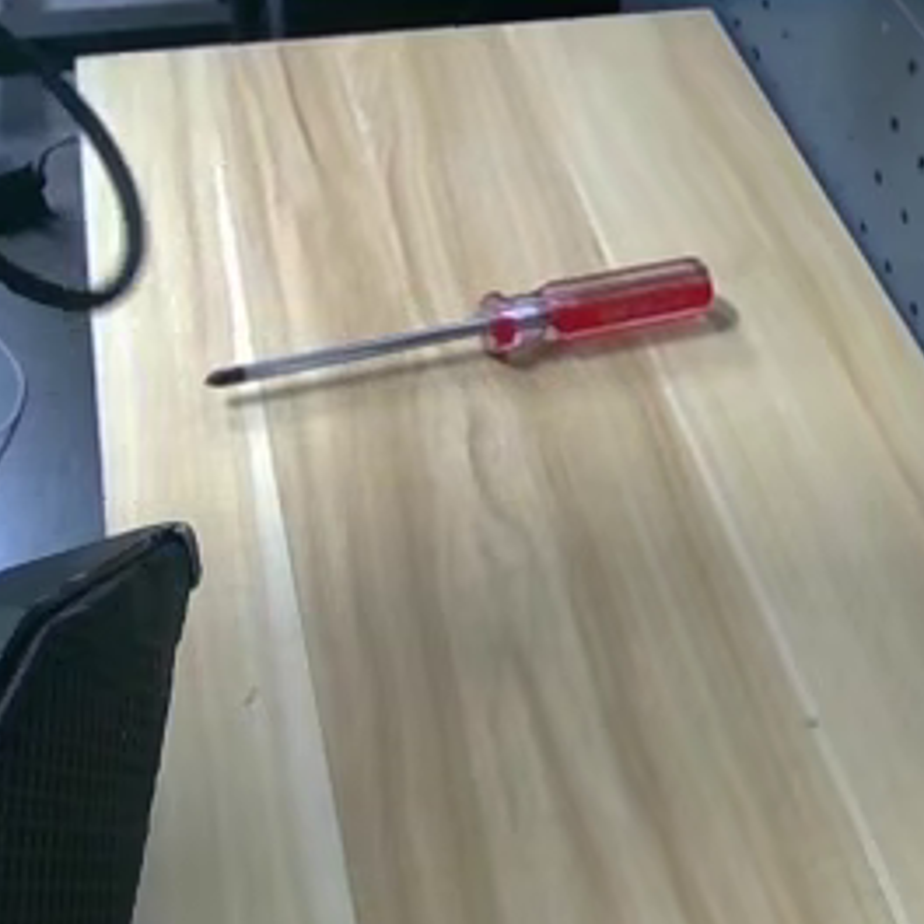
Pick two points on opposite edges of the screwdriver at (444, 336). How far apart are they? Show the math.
Physical size ≈ 17.5 cm
Edges: (208, 384), (712, 283)
Apparent size = √((712 - 208)² + (384 - 283)²) = 514 px
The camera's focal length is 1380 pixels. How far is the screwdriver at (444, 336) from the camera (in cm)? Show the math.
Depth = focal length × physical size / apparent size = 1380 × 17.5 / 514 = 47.0 cm
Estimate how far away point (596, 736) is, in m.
0.377
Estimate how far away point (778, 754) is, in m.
0.375
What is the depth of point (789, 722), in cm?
38.2
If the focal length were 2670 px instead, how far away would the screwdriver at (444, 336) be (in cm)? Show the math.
Depth = focal length × physical size / apparent size = 2670 × 17.5 / 514 = 90.9 cm
